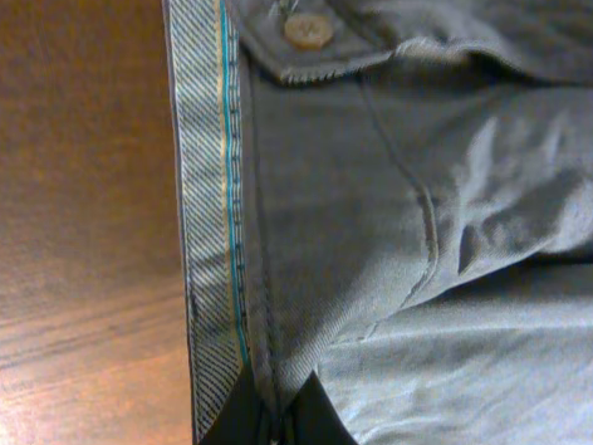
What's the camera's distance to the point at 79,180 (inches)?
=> ~6.4 in
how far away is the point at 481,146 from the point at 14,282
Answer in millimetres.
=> ~218 mm
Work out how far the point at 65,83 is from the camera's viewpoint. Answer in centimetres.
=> ~15.3 cm
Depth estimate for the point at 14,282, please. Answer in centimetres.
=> ~16.4 cm
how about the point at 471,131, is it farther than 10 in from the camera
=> no
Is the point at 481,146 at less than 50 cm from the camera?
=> yes
